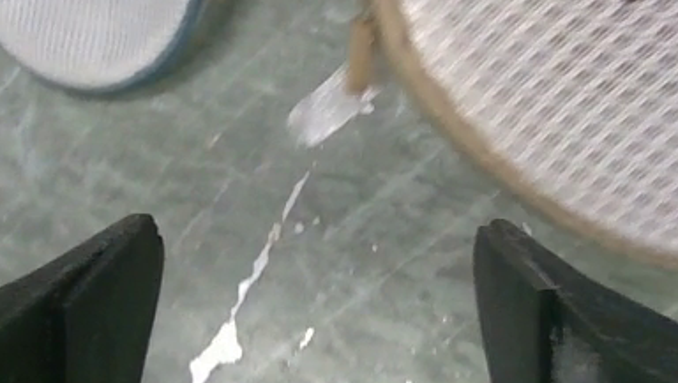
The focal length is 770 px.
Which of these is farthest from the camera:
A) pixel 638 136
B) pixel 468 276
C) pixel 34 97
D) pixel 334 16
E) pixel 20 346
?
pixel 34 97

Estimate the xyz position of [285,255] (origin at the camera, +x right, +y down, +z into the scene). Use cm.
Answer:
(-2.4, 2.8, 34.1)

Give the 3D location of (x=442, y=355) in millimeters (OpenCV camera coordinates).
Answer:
(42, 66, 314)

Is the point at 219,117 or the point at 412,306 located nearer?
the point at 412,306

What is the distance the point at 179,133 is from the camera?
362mm

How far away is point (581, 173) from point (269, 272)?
206 millimetres

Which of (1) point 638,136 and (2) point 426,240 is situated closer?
(1) point 638,136

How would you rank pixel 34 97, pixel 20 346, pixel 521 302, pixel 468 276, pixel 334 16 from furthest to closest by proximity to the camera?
pixel 34 97 > pixel 334 16 > pixel 468 276 > pixel 521 302 > pixel 20 346

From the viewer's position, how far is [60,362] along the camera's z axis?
0.100 meters

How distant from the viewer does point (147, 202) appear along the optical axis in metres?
0.368

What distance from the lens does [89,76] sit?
369 mm

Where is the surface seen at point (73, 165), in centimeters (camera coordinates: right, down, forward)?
(-13.3, -1.4, 38.4)

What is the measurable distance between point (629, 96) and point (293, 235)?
205 millimetres

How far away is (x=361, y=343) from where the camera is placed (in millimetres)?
327

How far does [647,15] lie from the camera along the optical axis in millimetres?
149

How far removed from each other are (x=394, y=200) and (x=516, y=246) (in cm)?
20.2

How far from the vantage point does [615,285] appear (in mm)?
292

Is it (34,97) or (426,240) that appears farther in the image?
(34,97)

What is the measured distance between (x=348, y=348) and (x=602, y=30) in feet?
0.684

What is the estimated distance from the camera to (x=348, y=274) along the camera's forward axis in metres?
0.329

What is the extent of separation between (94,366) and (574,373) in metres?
0.068

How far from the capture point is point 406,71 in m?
0.156

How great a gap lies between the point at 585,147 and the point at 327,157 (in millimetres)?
186
